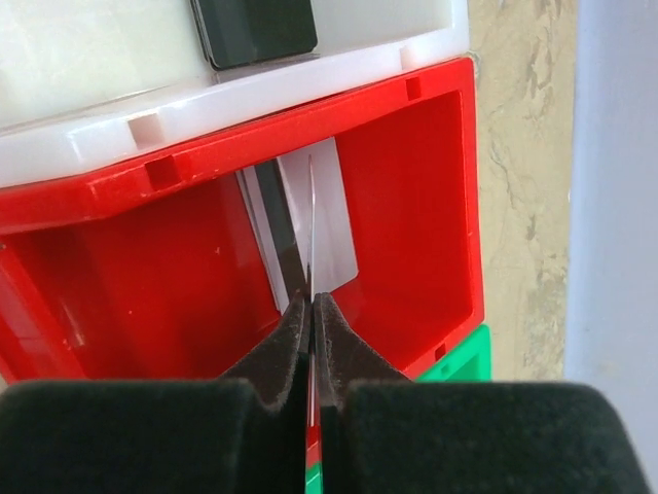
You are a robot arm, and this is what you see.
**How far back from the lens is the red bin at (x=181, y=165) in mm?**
The red bin at (x=181, y=165) lies at roughly 105 mm from the camera.

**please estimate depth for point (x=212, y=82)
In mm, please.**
The distance from the camera to point (x=212, y=82) is 182 mm.

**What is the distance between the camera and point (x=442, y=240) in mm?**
The camera sees point (x=442, y=240) at a depth of 201 mm.

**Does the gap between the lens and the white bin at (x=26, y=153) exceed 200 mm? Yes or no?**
No.

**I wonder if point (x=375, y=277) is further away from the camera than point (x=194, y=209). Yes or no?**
Yes.

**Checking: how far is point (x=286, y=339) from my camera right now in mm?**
In camera coordinates, point (x=286, y=339) has a depth of 100 mm.

